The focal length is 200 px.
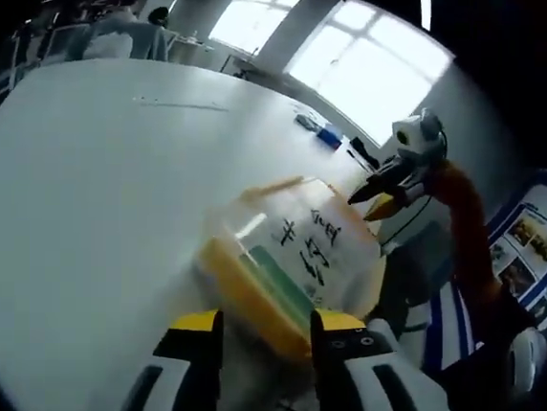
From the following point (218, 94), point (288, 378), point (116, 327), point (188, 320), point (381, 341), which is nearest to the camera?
point (381, 341)

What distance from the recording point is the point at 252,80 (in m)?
2.500

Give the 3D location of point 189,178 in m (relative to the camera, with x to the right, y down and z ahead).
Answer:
(-0.146, -0.048, 0.331)

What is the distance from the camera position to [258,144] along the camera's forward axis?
1.894ft

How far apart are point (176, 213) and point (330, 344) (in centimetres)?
26.5

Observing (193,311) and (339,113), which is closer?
(193,311)

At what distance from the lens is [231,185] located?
380mm

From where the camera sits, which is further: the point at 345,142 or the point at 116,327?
the point at 345,142

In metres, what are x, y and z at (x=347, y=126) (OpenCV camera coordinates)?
(0.874, -0.942, 2.165)

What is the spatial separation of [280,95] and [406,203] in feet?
5.104

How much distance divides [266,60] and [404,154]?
2.944m

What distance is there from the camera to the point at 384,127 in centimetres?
195.7

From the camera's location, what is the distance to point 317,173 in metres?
0.662

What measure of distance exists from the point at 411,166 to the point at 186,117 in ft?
1.832

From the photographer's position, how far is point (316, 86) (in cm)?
229.0

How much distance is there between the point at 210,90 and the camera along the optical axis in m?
0.739

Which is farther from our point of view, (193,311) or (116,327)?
(193,311)

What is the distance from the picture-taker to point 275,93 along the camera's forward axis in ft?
5.014

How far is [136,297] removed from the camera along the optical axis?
16.3cm

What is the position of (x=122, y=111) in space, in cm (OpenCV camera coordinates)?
(-36.4, -23.8, 35.3)

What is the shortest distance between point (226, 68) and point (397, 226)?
10.669ft

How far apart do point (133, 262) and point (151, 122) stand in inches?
13.67

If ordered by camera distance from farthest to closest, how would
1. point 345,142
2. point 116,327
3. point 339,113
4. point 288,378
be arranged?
1. point 339,113
2. point 345,142
3. point 288,378
4. point 116,327
